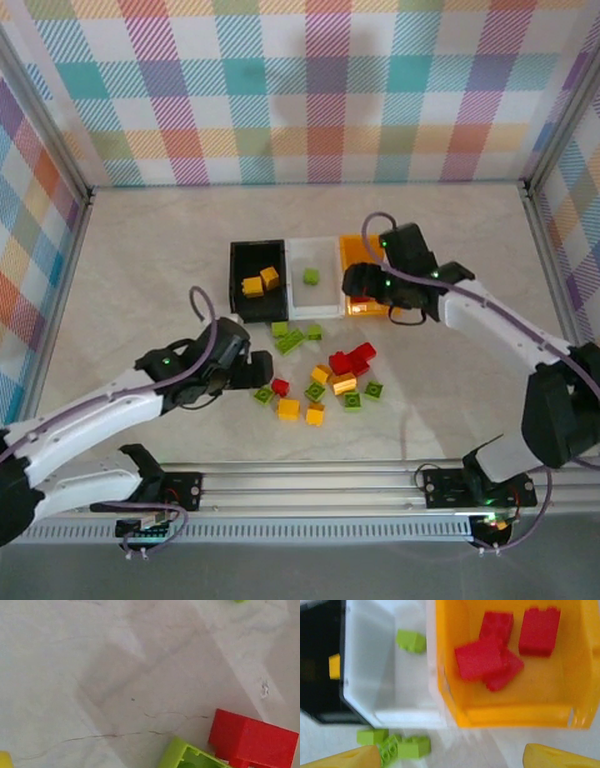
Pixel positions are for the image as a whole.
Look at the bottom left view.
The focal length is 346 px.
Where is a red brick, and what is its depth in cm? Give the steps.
Position in the image: (253, 741)
Edge pixels: (210, 734), (293, 757)
Apparent span = sqrt((293 - 210)^2 + (757 - 734)^2) = 86 px
Physical span ≈ 4.3 cm
Distance from the camera = focal length * physical span / apparent span = 346 * 4.3 / 86 = 17.3 cm
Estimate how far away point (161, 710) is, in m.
0.183
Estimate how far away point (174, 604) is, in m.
0.188
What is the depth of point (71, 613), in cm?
17.3
